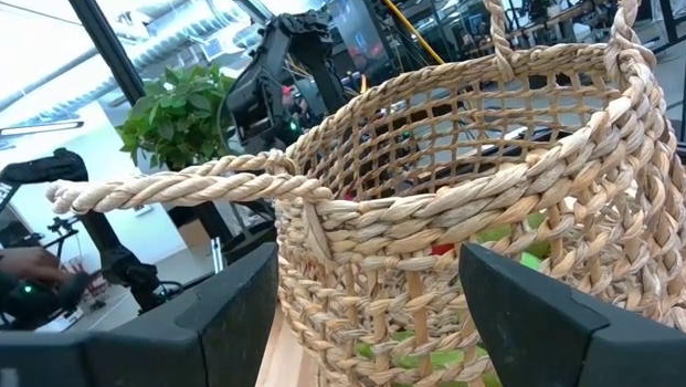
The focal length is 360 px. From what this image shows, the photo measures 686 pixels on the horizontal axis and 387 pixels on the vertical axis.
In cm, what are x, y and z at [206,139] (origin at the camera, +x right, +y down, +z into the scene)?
(-23.7, -9.3, 62.3)

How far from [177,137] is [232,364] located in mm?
607

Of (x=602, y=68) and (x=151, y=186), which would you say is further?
(x=602, y=68)

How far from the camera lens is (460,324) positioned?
0.530ft

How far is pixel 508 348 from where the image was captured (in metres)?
0.08

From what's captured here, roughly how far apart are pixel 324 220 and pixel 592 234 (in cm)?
11.7

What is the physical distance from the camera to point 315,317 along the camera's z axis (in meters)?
0.21

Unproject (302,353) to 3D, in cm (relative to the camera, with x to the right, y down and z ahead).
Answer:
(-5.1, 19.9, 44.8)

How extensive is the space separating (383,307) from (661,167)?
0.16m

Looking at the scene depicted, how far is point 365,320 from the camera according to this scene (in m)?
0.19

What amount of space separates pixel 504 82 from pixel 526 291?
0.33m

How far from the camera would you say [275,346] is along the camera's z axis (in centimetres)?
48.7

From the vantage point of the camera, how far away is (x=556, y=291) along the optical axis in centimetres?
7.3

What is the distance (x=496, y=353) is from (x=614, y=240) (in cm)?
11.4

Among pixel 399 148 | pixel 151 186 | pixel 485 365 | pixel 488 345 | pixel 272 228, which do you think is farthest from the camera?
pixel 272 228

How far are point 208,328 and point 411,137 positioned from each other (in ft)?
1.27

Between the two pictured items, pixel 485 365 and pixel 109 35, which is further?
pixel 109 35

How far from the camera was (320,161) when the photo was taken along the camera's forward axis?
1.187 ft

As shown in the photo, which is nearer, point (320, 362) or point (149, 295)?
point (320, 362)

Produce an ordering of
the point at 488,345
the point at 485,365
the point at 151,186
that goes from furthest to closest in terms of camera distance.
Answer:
the point at 485,365, the point at 151,186, the point at 488,345

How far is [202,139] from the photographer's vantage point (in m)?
0.62

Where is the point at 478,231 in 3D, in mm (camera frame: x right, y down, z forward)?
(53, 15, 141)

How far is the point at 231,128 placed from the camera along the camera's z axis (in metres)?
0.64
